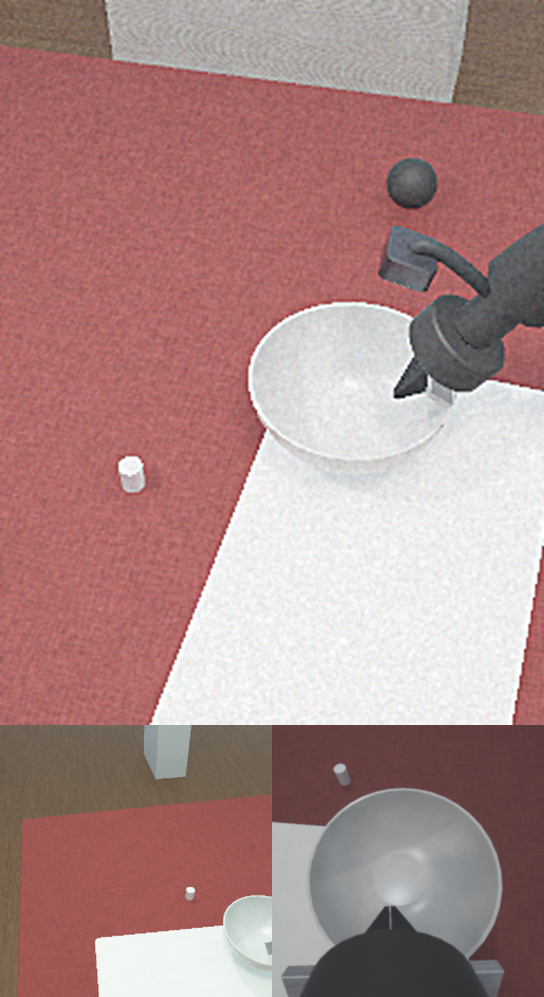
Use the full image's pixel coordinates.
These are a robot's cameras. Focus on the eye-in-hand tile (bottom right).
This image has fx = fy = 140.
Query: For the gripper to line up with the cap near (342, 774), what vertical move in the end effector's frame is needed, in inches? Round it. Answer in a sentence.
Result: In the end effector frame, the vertical misalignment between the approach axis and the cap near (342, 774) is 6 inches up.
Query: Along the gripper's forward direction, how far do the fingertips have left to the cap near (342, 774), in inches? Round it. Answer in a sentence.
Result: The approach-axis offset between the TCP and the cap near (342, 774) is 6 inches.
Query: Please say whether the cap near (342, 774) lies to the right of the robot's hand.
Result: no
